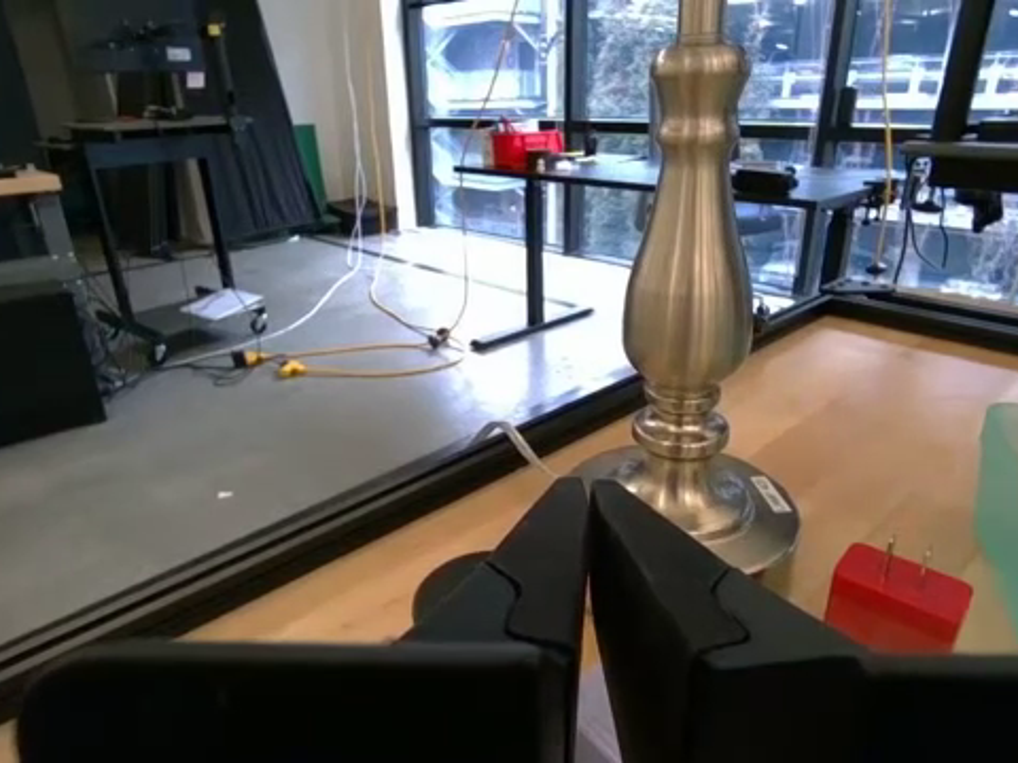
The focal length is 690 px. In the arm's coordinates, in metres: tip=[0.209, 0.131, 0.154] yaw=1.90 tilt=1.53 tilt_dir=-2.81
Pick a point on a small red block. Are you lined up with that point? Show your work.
Small red block: pixel (902, 594)
Where the gripper would land if lowered straight down: below the picture
Error right in the picture ≈ 0.139 m
Error up in the picture ≈ 0.120 m
Picture right, in the arm's axes = (cos(yaw), sin(yaw)) = (cos(1.90), sin(1.90)) = (-0.323, 0.946)
Picture up, in the arm's axes = (-sin(yaw), cos(yaw)) = (-0.946, -0.323)
Move = error right × picture right + error up × picture up = 0.139 × (-0.323, 0.946) + 0.120 × (-0.946, -0.323) = (-0.158, 0.093) m
Goal = tip + move = (0.209, 0.131) + (-0.158, 0.093) = (0.051, 0.224) m
Distance to move = √((-0.158)² + 0.093²) = 0.183 m
Lined up (within 0.02 m)? 0.183 ≥ 0.02, so no
